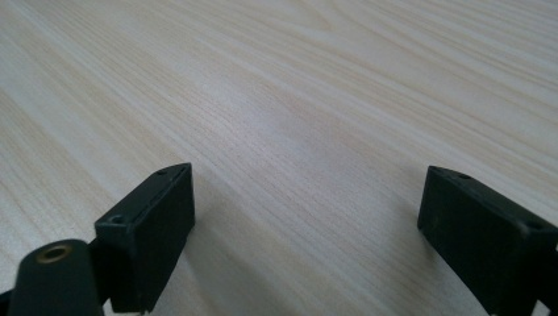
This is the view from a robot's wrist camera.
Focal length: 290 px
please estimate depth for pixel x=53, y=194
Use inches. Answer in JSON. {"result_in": 4.3}
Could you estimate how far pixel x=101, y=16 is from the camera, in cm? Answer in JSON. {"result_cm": 15.9}
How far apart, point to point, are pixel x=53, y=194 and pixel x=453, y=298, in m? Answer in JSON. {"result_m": 0.148}
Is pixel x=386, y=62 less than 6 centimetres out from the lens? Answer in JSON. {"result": false}
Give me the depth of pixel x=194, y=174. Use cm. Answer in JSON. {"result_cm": 11.3}
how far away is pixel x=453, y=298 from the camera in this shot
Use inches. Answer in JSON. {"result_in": 3.6}
